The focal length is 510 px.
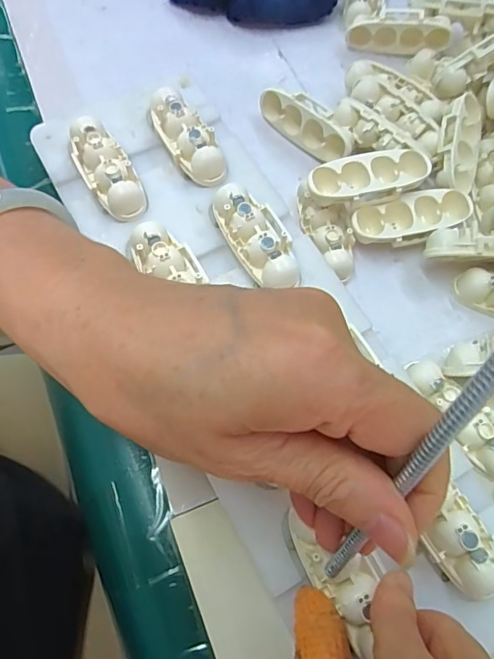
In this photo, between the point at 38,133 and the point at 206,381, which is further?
the point at 38,133

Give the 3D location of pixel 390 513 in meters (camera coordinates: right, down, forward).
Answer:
(0.039, 0.050, 0.138)

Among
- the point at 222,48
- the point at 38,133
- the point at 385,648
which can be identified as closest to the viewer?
the point at 385,648

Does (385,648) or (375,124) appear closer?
(385,648)

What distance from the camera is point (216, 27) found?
0.342 m

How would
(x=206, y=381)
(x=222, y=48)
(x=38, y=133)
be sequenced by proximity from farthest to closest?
(x=222, y=48), (x=38, y=133), (x=206, y=381)

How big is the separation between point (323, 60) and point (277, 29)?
4.1 cm

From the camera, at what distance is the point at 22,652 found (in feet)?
0.904

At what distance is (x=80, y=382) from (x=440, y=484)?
10.5 cm

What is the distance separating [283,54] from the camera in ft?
1.086

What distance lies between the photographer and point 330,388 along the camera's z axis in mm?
123

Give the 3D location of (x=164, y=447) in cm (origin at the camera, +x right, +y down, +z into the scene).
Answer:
(-2.4, 3.3, 14.3)

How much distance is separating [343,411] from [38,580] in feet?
0.863

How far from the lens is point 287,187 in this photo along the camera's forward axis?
28.8 centimetres

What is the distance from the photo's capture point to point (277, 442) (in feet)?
0.463

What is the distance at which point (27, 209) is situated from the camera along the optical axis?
0.178 meters

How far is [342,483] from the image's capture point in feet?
0.460

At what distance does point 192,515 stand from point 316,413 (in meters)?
0.120

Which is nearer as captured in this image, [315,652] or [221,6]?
[315,652]

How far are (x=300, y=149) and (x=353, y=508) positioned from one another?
224 millimetres

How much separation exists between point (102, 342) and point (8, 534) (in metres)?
0.207

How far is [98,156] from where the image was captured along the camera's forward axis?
10.08 inches

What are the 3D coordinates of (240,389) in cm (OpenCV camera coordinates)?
(-0.2, 1.5, 12.4)
